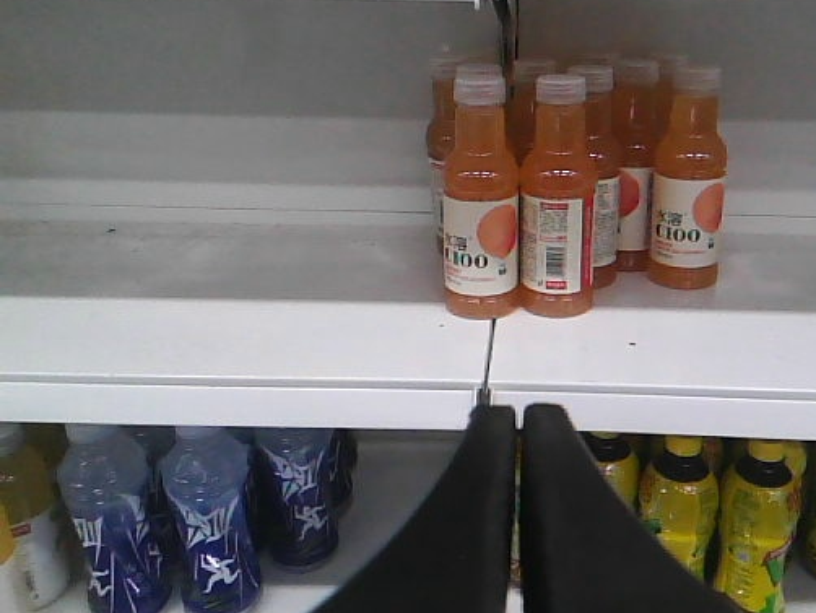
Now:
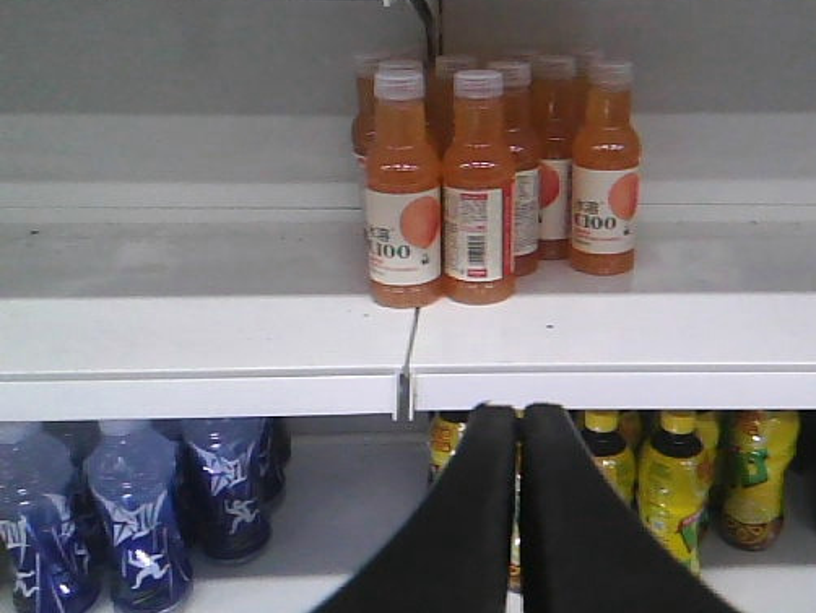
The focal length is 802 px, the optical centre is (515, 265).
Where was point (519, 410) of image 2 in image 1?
[597, 432]
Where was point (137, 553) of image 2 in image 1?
[209, 557]
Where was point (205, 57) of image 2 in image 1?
[285, 60]
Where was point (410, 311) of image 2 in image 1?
[486, 322]
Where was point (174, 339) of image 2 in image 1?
[249, 345]
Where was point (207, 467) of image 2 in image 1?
[278, 472]
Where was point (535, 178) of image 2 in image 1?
[615, 186]
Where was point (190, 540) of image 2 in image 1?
[260, 545]
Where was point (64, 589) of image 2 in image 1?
[137, 590]
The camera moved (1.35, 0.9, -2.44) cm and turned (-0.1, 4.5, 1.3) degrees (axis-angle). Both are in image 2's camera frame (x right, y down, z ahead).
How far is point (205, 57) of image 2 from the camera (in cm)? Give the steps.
Same point in image 1: (285, 60)
Lens distortion: small
Corrected for the turn = (285, 60) rotated by (0.1, -4.5, -1.3) degrees = (210, 59)
Disparity in x = 210 - 205 = 5 px, too small to triangulate
Estimated depth ≈ 84.0 cm
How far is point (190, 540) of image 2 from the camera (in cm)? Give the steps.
Same point in image 1: (260, 545)
Lens distortion: small
Corrected for the turn = (260, 545) rotated by (0.1, -4.5, -1.3) degrees = (196, 558)
Disparity in y = 558 - 540 = 18 px
Pixels from centre = 558 - 265 = 293 px
Depth = (focal length · move down - pixels from centre · move ahead) / disparity = (802 · 0.9 - 293 · (-2.44)) / 18 = (721.8 - (-714.92)) / 18 = 1436.72 / 18 = 79.8 cm
